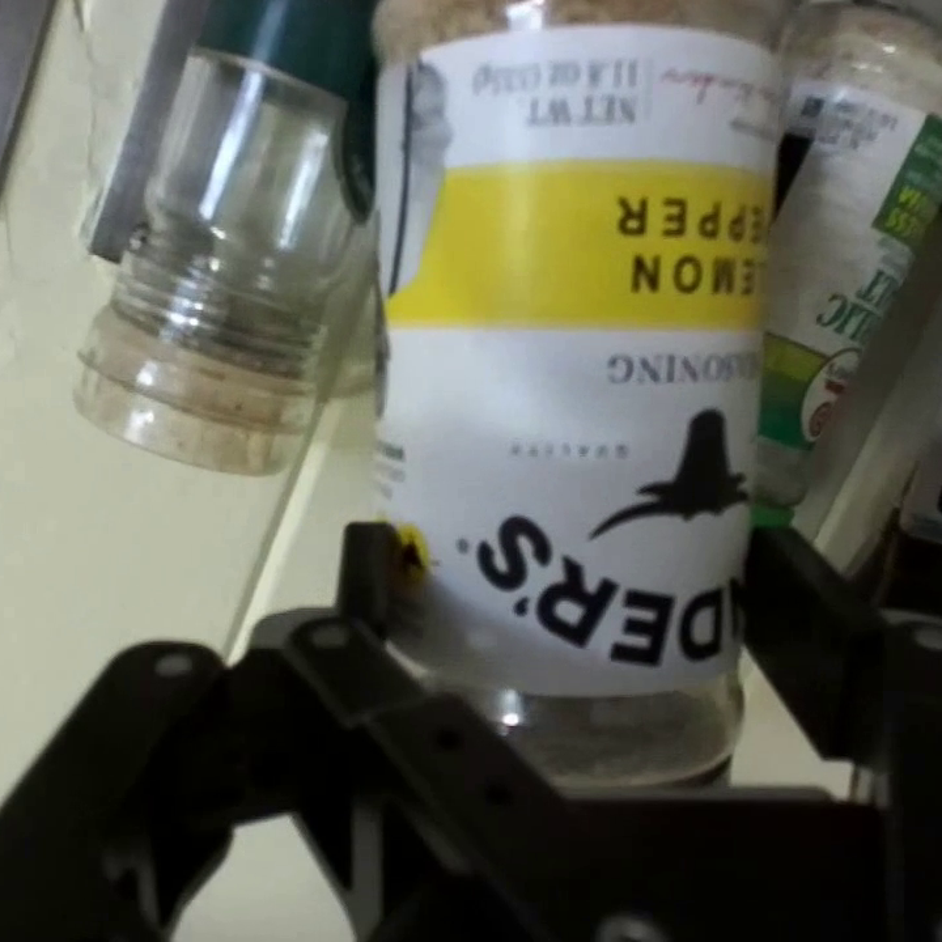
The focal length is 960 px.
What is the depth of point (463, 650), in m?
0.143
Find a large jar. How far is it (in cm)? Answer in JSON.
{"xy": [581, 113], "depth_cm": 13.0}
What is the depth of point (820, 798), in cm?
9.5
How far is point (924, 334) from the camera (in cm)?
26.7
